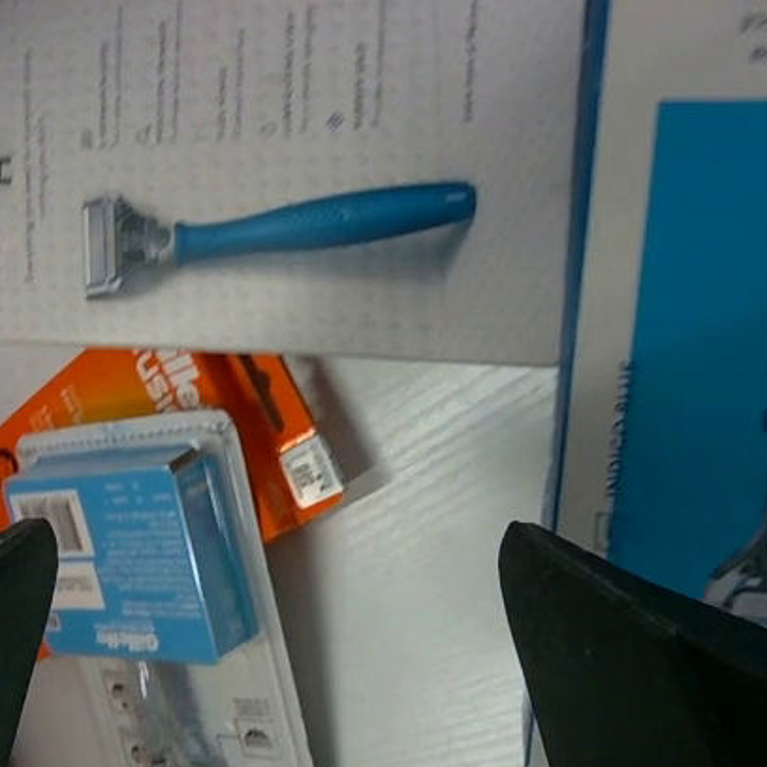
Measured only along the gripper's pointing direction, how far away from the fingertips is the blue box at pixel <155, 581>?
about 3.8 cm

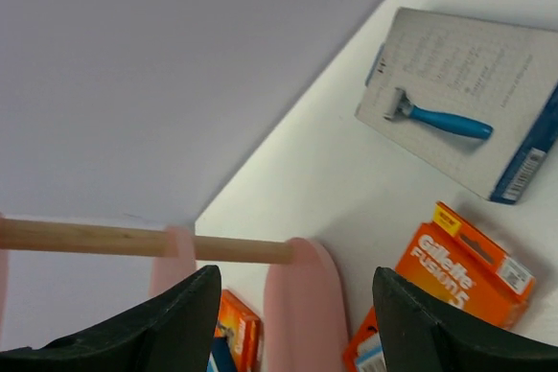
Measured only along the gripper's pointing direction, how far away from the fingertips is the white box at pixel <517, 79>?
about 15.2 cm

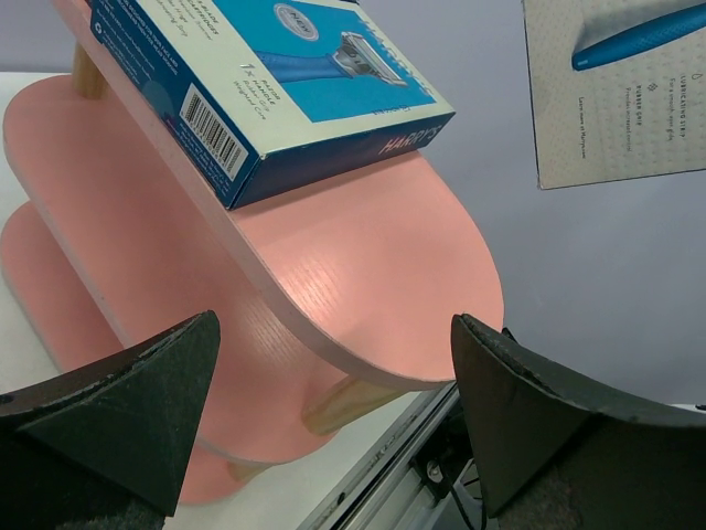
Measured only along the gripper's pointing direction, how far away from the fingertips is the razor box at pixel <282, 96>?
about 10.0 cm

